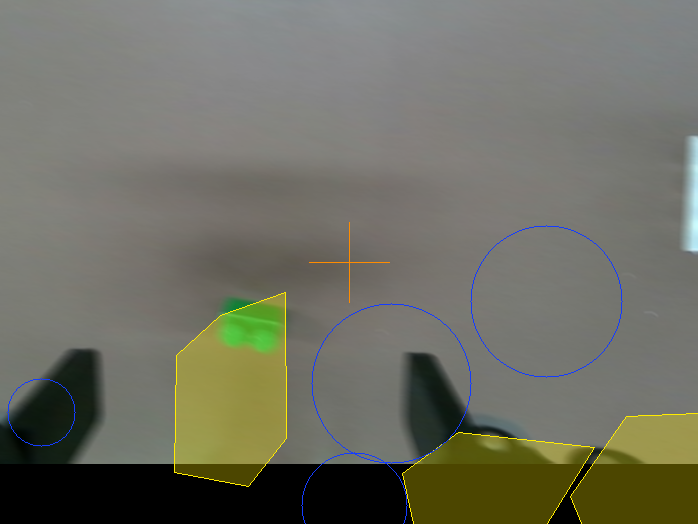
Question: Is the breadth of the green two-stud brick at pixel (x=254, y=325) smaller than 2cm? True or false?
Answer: False.

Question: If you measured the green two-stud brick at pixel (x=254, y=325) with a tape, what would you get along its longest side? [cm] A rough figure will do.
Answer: Somewhere around 7cm.

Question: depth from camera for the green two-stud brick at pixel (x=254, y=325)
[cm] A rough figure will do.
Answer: The camera is 55cm from the green two-stud brick at pixel (x=254, y=325).

